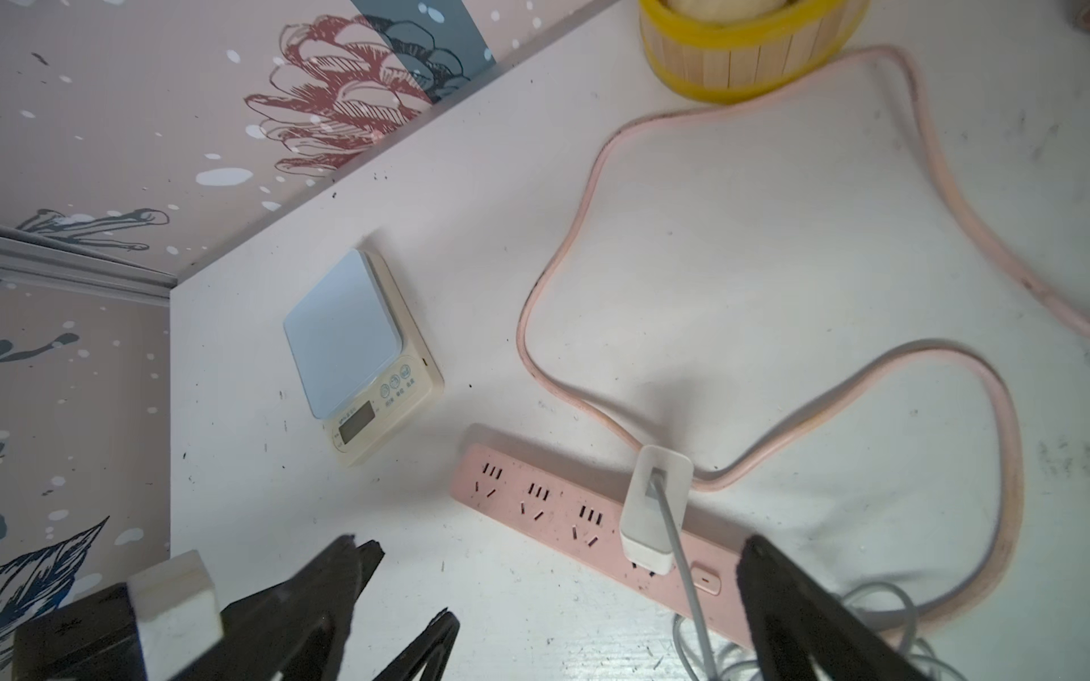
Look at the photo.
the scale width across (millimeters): 136
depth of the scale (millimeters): 367
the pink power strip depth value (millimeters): 300
